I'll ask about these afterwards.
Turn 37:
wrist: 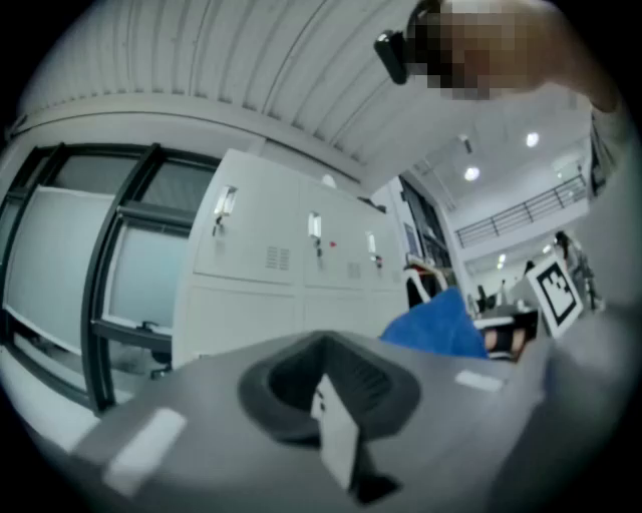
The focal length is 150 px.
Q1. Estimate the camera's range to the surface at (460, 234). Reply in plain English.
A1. The surface at (460, 234) lies at roughly 5.00 m from the camera.

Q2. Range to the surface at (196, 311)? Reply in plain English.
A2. The surface at (196, 311) has a depth from the camera of 0.27 m.

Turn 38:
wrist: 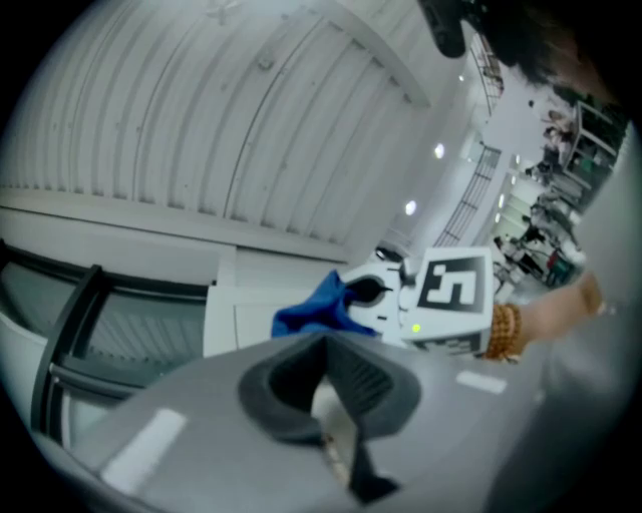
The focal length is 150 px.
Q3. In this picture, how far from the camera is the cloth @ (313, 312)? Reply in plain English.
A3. The distance between the lens and the cloth @ (313, 312) is 0.15 m.

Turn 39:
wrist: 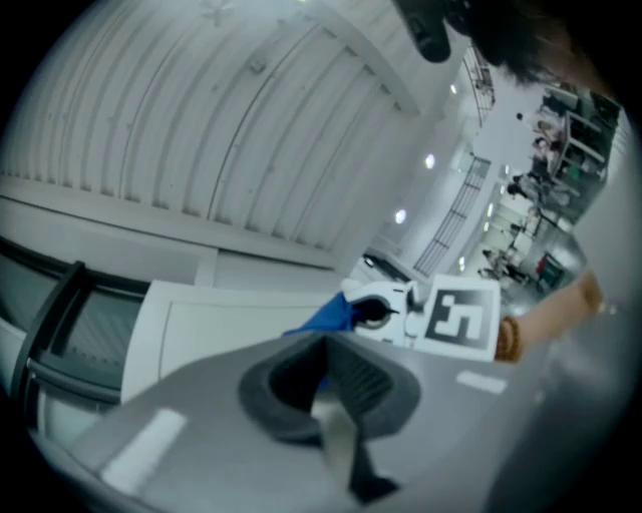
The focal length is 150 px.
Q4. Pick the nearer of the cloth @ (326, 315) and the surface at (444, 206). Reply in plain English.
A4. Looking at the cloth @ (326, 315) and the surface at (444, 206), what sits nearer the lens is the cloth @ (326, 315).

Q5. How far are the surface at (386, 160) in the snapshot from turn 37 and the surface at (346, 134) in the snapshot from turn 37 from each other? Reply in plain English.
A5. A string stretched from the surface at (386, 160) in the snapshot from turn 37 to the surface at (346, 134) in the snapshot from turn 37 would measure 0.51 m.

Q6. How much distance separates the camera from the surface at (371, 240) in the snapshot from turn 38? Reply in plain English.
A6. The estimated depth of the surface at (371, 240) in the snapshot from turn 38 from the camera is 1.54 m.

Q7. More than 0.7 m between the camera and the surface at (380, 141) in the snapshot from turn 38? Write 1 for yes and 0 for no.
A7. 1

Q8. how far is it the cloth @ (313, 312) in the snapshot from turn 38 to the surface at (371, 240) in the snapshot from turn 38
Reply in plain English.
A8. In the real scene, the cloth @ (313, 312) in the snapshot from turn 38 and the surface at (371, 240) in the snapshot from turn 38 are separated by 1.51 m, point to point.

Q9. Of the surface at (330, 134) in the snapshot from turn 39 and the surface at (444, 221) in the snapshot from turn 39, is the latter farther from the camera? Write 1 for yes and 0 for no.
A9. 1

